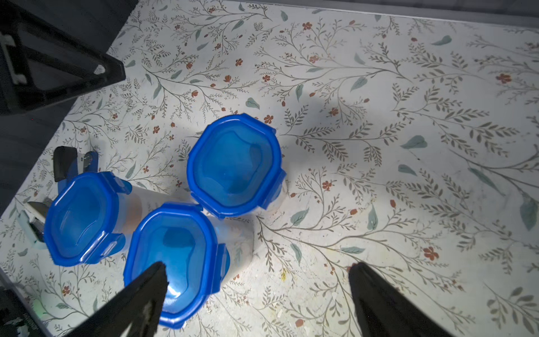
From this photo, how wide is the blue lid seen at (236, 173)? Around 8.4cm across.
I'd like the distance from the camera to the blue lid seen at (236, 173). Maybe 17.3cm.
